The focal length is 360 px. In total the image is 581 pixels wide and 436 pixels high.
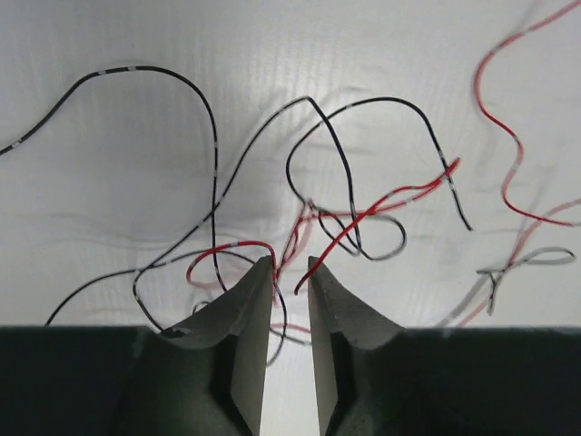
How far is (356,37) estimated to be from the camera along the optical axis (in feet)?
0.473

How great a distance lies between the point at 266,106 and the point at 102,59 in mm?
64

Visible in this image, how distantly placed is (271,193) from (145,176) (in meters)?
0.056

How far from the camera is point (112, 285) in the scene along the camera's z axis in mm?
172

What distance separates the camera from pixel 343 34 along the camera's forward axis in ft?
0.468

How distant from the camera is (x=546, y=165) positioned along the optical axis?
0.618ft

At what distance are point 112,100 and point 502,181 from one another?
19.6cm

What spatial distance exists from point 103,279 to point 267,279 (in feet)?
0.309

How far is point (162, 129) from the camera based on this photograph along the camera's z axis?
146 millimetres

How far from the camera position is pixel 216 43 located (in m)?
0.136

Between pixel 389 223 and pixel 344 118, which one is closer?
pixel 344 118

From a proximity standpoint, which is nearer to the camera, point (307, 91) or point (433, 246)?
point (307, 91)

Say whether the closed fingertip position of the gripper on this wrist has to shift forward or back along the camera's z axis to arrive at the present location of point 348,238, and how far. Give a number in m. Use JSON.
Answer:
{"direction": "forward", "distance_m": 0.035}

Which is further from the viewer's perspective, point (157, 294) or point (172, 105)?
point (157, 294)

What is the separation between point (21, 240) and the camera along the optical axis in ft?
0.510

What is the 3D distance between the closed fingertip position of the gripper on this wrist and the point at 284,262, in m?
0.035

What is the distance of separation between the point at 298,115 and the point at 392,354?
0.447ft

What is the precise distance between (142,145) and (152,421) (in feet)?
0.441

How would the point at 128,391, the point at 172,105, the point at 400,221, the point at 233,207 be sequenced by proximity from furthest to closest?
the point at 400,221
the point at 233,207
the point at 172,105
the point at 128,391

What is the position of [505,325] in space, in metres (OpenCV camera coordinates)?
(0.159, 0.070, 0.239)

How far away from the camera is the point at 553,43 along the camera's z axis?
0.160m

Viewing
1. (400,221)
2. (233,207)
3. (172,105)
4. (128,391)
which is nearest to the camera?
(128,391)

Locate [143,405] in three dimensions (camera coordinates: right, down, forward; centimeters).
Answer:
(-1.1, 1.5, 3.0)

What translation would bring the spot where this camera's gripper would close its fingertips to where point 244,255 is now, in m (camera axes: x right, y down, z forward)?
(-0.016, -0.002, 0.029)

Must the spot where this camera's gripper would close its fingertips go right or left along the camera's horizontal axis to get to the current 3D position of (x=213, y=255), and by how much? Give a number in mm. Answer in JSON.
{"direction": "left", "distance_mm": 31}

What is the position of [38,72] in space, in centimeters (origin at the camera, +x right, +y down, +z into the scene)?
(-8.8, -5.7, 13.0)

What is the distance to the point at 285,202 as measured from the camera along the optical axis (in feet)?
0.557
